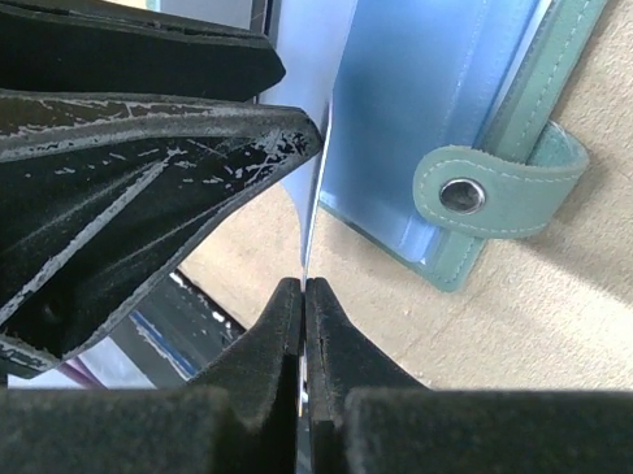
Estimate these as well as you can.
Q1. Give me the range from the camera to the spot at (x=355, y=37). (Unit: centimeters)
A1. 15.2 cm

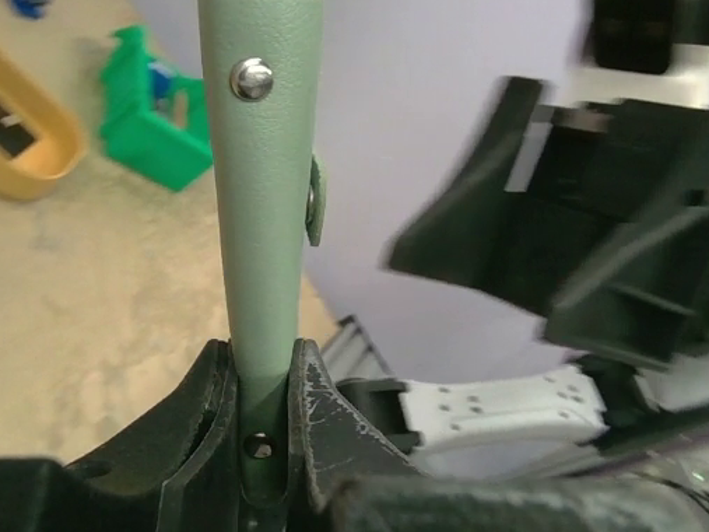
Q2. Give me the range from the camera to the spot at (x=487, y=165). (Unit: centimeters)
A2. 26.2 cm

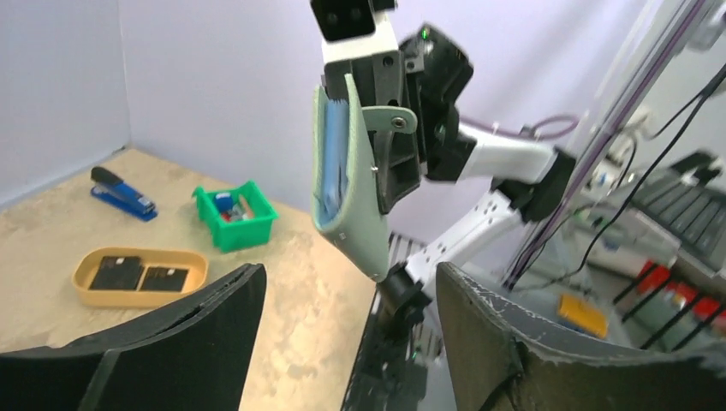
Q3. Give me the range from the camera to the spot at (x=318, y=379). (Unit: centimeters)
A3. 57.9 cm

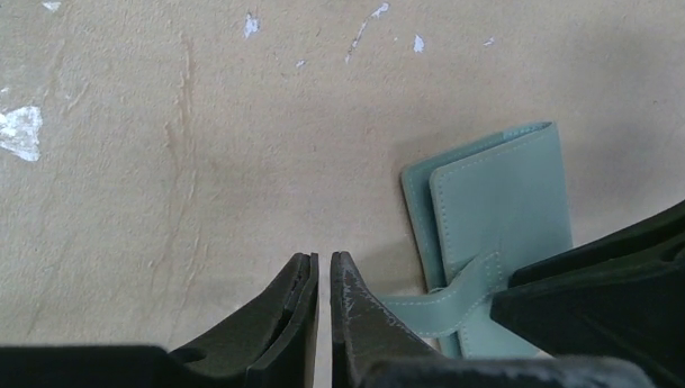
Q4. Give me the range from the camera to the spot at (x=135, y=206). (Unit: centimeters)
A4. 17.0 cm

